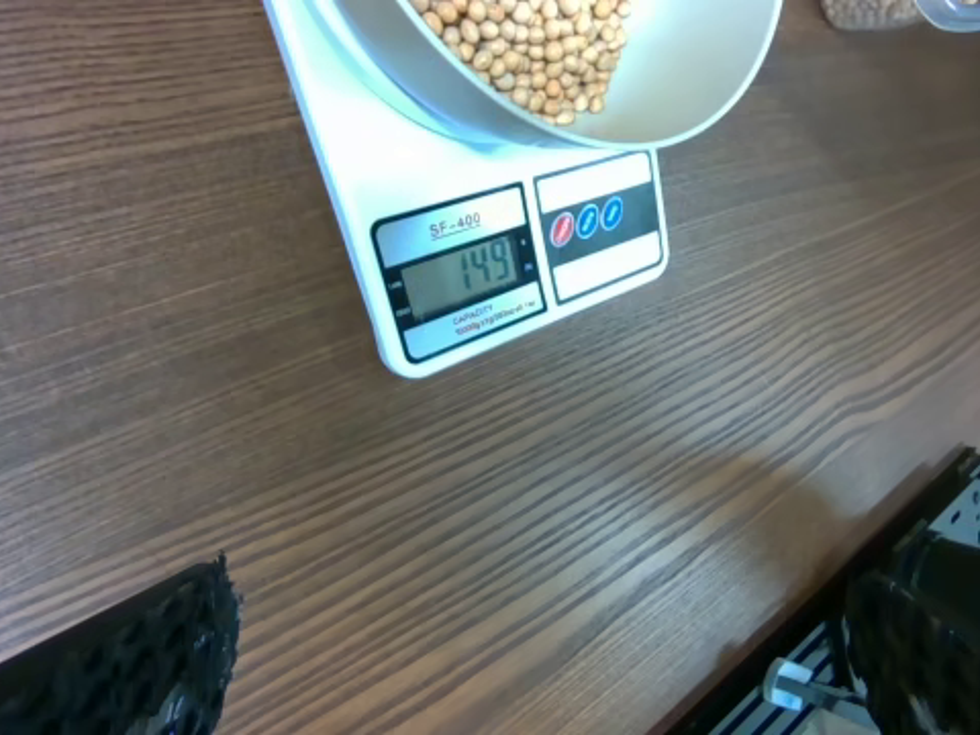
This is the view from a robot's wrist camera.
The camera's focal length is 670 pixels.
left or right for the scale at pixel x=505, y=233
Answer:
Left.
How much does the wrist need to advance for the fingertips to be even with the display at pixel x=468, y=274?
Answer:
17.9 centimeters.
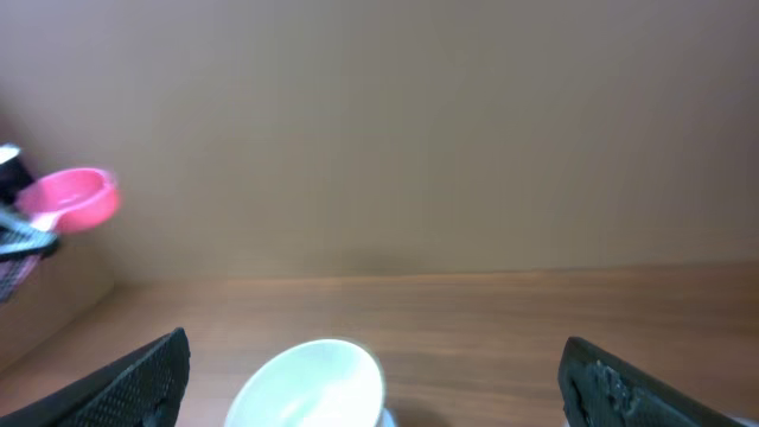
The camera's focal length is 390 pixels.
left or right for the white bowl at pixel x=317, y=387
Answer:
Left.
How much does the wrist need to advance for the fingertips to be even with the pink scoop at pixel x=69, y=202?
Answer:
27.5 centimeters.
